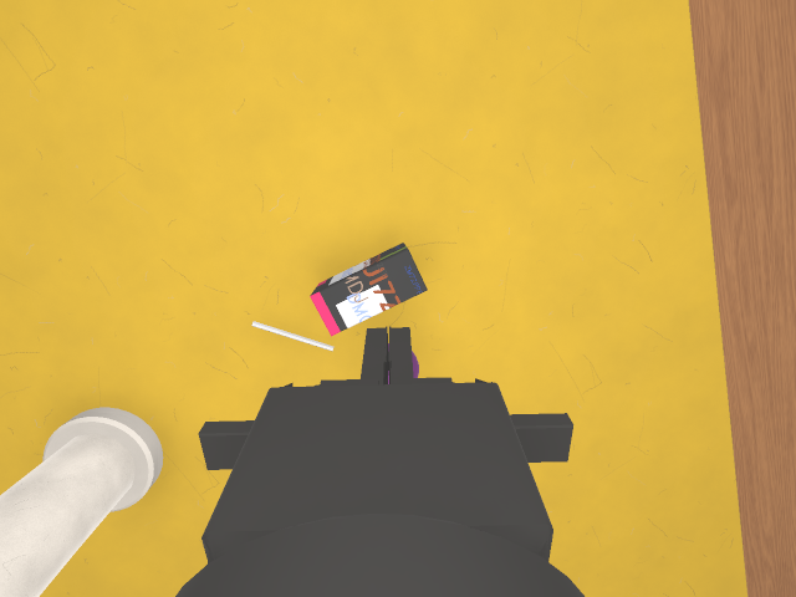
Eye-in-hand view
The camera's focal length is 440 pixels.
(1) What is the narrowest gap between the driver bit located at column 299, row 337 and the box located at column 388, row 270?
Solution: Approx. 2.5 centimetres
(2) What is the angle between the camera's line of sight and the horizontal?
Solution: Approx. 78 deg
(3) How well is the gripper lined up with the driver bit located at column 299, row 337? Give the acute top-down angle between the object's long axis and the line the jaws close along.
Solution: Approx. 21 deg
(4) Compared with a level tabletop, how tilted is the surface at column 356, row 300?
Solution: Approx. 0 deg
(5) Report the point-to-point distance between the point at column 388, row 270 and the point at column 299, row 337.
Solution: Approx. 11.1 centimetres
